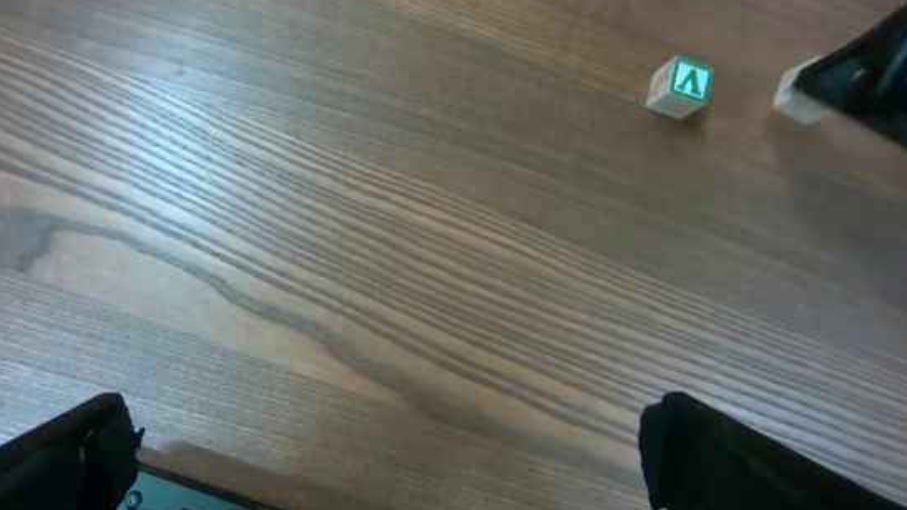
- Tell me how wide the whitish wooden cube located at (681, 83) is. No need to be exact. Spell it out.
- Forty-two millimetres
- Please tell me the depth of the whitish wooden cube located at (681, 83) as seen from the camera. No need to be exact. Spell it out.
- Three hundred seventy-two millimetres
